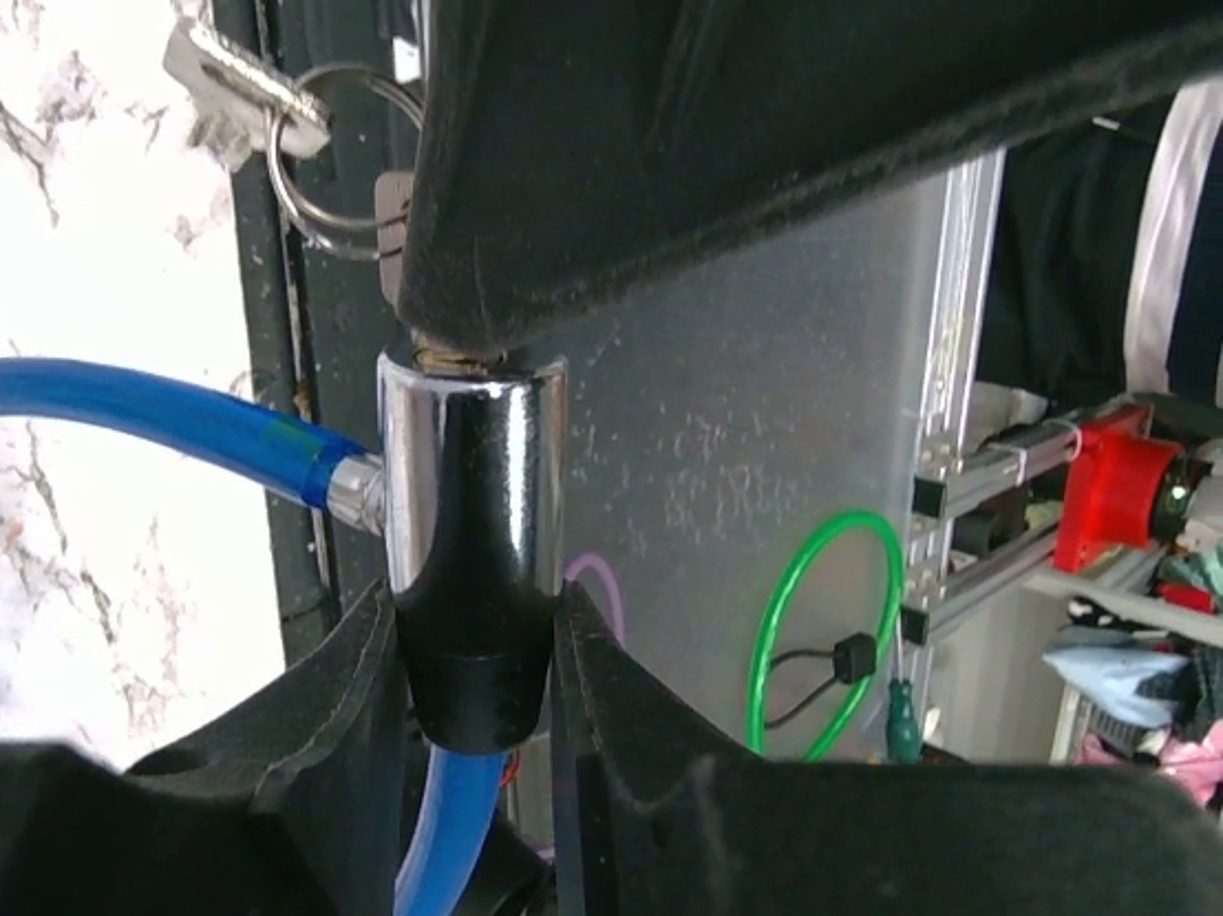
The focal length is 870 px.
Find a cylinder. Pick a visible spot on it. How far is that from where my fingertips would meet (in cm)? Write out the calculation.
Where the fingertips would meet: pixel (485, 600), depth ≈ 14.9 cm
Cylinder: pixel (475, 431), depth ≈ 9.9 cm
Ahead = object depth − fingertip depth = 9.9 − 14.9 = -5.0 cm
Right of the fingertips ≈ 0.1 cm
Down from the fingertips ≈ -2.6 cm
Distance = √(ahead² + right² + down²) = √((-5.0)² + 0.1² + (-2.6)²) = 5.6 cm
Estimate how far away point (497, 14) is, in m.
0.07
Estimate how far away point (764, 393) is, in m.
0.55
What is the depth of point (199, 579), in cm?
34.2
